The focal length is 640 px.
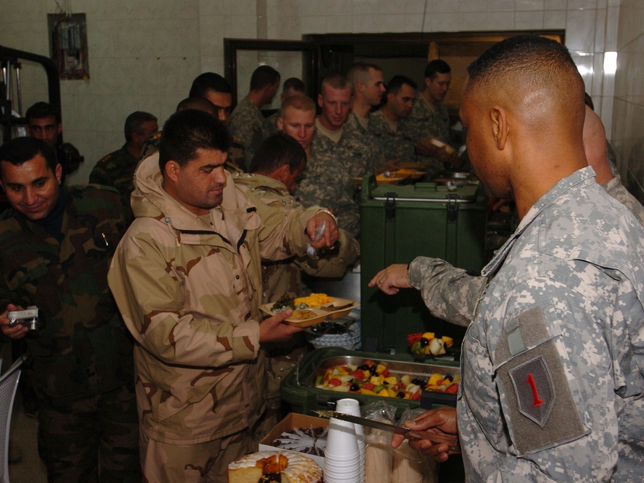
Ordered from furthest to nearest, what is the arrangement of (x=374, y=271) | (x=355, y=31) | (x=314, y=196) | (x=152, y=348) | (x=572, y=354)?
(x=355, y=31), (x=314, y=196), (x=374, y=271), (x=152, y=348), (x=572, y=354)

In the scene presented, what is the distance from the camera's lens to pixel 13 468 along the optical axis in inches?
142

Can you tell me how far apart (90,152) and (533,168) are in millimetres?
6785

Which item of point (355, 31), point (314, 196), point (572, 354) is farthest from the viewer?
point (355, 31)

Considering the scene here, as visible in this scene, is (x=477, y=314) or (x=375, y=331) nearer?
(x=477, y=314)

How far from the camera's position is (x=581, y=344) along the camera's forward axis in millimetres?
1018

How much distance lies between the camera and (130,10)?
6.90m

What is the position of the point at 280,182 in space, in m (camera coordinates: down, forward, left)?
(-0.30, 3.23, 0.21)

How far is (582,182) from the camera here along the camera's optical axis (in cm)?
117

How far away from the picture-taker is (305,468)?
179 cm

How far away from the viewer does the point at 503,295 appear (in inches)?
44.1

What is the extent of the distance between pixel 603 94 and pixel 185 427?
497 cm

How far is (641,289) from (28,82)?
25.1ft

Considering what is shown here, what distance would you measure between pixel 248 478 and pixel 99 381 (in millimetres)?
1324

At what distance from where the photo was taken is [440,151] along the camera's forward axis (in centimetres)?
521

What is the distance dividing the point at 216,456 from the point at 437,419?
112cm

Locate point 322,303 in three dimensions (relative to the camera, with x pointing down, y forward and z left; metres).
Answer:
(0.24, 2.51, 0.00)

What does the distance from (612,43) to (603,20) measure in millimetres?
704

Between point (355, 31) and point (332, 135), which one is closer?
point (332, 135)

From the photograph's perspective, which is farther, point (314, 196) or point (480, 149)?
point (314, 196)

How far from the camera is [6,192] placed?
267 centimetres

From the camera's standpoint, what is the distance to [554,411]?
1009mm

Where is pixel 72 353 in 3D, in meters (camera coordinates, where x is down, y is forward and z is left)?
(0.48, 2.75, 1.07)
